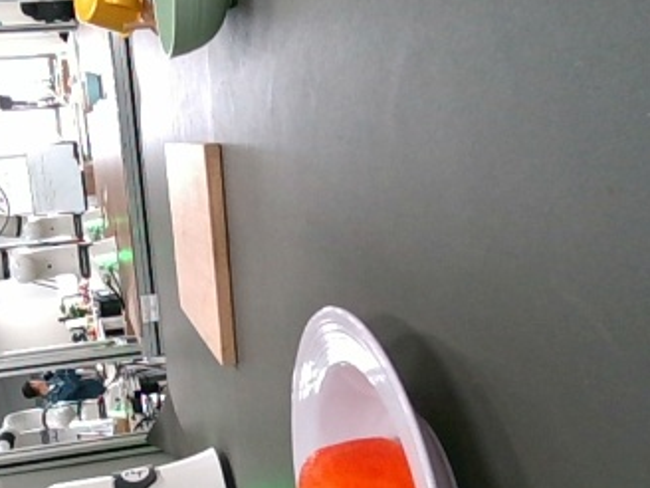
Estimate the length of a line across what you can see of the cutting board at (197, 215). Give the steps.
Real size ≈ 23.9 cm
Endpoints: (192, 144), (208, 347)
Apparent size = √((208 − 192)² + (347 − 144)²) = 204 px
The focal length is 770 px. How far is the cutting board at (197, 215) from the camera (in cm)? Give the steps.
Depth = focal length × real size / apparent size = 770 × 23.9 / 204 = 90.2 cm
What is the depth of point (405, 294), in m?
0.379
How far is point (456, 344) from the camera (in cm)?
33.2
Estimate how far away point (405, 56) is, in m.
0.345
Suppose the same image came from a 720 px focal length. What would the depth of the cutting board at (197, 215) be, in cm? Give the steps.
Depth = focal length × real size / apparent size = 720 × 23.9 / 204 = 84.4 cm
